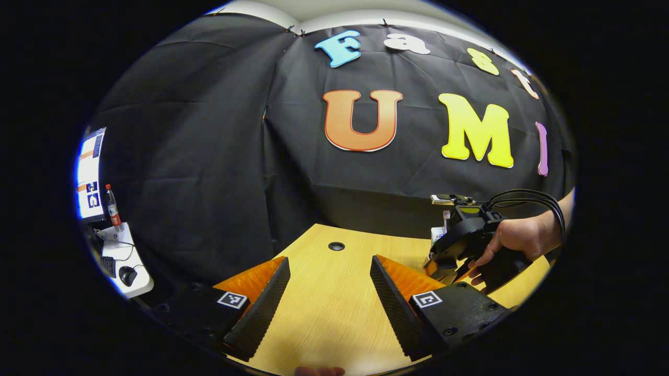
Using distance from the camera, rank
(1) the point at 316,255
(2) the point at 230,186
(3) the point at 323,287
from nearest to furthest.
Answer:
(3) the point at 323,287 < (1) the point at 316,255 < (2) the point at 230,186

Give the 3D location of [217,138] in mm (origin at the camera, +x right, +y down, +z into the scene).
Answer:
(-402, -202, 438)

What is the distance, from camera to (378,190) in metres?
0.570

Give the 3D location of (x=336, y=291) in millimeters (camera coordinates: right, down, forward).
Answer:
(5, 231, 276)

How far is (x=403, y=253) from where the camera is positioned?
0.430m

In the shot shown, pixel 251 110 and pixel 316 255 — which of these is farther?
pixel 251 110

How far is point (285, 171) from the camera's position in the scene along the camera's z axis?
2.093 ft

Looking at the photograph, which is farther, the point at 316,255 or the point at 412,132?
the point at 412,132

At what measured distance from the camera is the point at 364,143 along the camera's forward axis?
0.567 meters

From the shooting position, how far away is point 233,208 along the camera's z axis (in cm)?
52.0

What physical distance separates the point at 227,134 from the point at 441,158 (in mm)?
768

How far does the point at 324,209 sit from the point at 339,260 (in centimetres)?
28.6

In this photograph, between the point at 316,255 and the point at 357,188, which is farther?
the point at 357,188

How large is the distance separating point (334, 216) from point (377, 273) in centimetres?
53.0

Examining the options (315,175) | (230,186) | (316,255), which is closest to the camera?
(316,255)

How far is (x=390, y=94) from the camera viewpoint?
0.526 metres

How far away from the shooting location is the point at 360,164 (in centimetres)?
57.7

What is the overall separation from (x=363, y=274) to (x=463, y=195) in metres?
0.473

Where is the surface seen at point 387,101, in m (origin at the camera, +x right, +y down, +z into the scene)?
(0.204, -0.388, 0.533)

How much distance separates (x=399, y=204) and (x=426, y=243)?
0.194 meters

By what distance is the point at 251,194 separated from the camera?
22.41 inches

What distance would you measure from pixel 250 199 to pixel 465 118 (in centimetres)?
89.7

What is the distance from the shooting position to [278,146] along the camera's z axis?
24.01 inches
